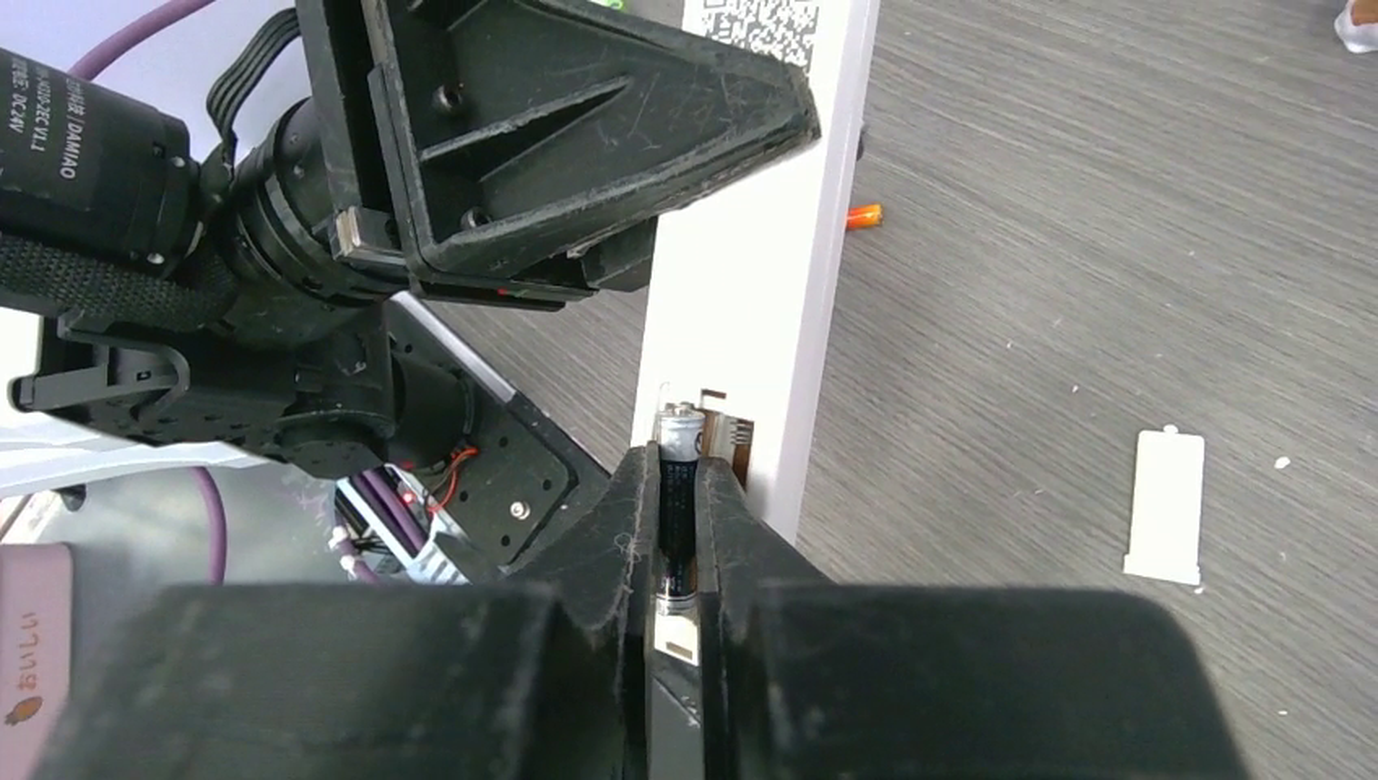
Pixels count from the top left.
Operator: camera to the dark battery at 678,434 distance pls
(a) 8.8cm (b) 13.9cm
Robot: (b)
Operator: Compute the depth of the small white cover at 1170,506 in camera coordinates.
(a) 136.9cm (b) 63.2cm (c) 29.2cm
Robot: (c)
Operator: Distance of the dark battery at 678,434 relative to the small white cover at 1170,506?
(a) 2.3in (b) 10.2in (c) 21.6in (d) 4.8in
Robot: (b)
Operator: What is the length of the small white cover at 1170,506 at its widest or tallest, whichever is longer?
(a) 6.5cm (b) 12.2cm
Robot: (a)
